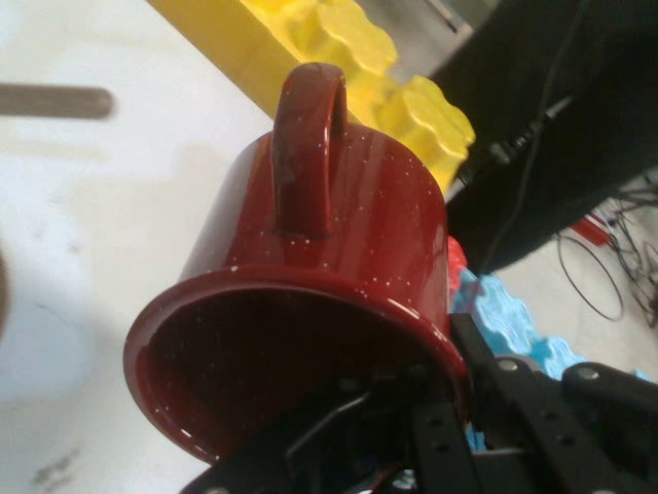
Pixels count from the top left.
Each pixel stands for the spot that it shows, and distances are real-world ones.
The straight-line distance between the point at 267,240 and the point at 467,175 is 892 mm.
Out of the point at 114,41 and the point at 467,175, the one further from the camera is the point at 467,175.
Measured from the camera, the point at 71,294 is 324 mm away.
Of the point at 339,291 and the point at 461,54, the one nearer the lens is the point at 339,291.
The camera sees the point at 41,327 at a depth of 306 mm.
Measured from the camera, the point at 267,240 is 142 mm away.
